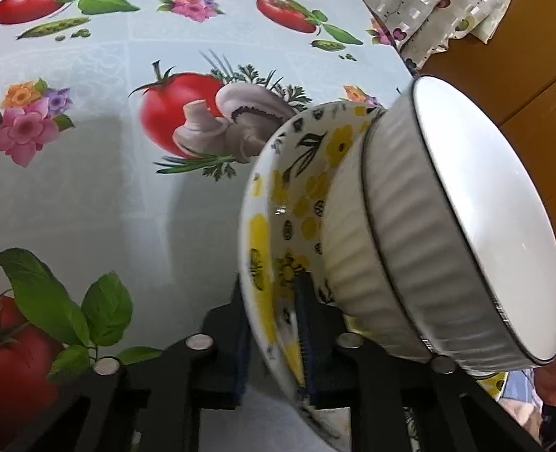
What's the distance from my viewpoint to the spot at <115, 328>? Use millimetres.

103 millimetres

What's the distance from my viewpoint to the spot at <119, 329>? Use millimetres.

103 millimetres

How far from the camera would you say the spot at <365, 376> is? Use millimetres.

65 millimetres

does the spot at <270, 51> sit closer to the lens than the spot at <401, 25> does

yes

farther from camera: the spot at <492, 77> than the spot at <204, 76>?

yes

